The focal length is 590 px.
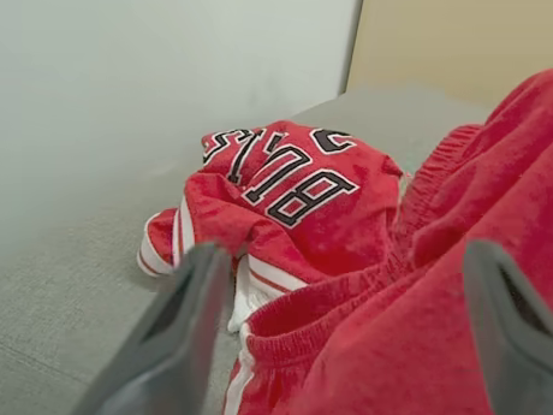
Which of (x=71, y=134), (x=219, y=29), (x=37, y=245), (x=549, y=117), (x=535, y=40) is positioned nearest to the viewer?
(x=549, y=117)

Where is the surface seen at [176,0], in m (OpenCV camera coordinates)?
(-0.154, -0.323, 0.931)

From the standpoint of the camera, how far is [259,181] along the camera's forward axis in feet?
1.406

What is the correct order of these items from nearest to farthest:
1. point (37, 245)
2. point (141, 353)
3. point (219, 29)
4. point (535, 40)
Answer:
point (141, 353), point (37, 245), point (219, 29), point (535, 40)

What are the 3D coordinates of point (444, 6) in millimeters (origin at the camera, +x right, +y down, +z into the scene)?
(437, -523, 1490)

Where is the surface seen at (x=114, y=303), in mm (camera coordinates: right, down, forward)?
(-113, 68, 425)

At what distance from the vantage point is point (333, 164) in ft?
1.400

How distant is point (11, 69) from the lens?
0.705 metres

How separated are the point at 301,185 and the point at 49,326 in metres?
0.198

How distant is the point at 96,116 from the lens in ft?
2.810

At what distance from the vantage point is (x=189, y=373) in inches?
3.32

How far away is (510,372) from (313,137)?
37.2cm

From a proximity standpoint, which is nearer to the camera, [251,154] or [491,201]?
[491,201]

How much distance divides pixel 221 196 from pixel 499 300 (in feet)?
1.185

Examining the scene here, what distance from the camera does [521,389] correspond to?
0.080 meters

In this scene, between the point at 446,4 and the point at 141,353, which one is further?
the point at 446,4

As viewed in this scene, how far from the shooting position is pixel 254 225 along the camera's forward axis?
0.403 metres

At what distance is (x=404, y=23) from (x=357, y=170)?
1256 millimetres

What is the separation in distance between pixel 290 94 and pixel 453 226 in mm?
1267

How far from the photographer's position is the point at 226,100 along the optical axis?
1.173 meters

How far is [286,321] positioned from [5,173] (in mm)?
570

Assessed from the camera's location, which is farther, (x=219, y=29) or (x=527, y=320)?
(x=219, y=29)

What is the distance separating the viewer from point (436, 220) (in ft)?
0.653
